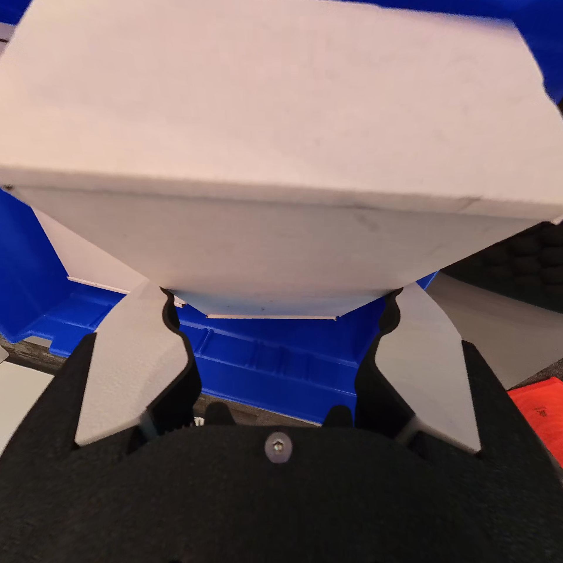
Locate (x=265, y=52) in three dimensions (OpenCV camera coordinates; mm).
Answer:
(-3, -45, 47)

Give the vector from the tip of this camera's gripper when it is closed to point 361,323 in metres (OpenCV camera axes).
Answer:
(0.070, 0.045, 0.059)

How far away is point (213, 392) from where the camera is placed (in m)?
0.176

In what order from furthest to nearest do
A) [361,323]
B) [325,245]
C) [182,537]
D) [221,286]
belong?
[361,323], [221,286], [325,245], [182,537]

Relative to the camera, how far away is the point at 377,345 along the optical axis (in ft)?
0.256

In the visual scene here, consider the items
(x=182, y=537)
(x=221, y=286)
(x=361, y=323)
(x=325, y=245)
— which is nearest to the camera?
(x=182, y=537)

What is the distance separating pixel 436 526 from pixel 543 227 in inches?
7.42

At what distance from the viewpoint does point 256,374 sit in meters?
0.189

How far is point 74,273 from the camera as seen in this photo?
0.635 feet

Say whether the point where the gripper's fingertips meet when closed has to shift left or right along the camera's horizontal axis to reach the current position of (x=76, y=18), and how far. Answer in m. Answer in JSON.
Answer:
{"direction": "left", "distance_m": 0.038}

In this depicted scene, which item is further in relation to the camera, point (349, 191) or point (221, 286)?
point (221, 286)

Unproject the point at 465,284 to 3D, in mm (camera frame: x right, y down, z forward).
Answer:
(153, 3, 197)

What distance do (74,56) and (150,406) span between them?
7.4cm

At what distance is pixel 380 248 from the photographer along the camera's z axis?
0.060m

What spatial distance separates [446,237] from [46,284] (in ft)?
0.905

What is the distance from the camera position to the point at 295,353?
20.5 centimetres

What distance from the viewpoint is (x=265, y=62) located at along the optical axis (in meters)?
0.046

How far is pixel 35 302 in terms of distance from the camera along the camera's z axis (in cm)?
19.3

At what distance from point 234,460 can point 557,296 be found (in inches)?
9.57

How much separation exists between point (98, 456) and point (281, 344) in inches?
6.42

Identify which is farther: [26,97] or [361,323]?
[361,323]

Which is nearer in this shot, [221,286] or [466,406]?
[466,406]

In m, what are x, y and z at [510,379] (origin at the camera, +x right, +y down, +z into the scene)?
(0.246, 0.105, 0.254)

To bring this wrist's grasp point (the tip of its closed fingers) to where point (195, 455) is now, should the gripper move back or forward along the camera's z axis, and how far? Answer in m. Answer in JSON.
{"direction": "back", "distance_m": 0.096}

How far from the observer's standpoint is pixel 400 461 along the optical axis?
48 millimetres

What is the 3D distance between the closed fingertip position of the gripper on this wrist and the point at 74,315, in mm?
191

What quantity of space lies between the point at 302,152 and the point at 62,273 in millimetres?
259
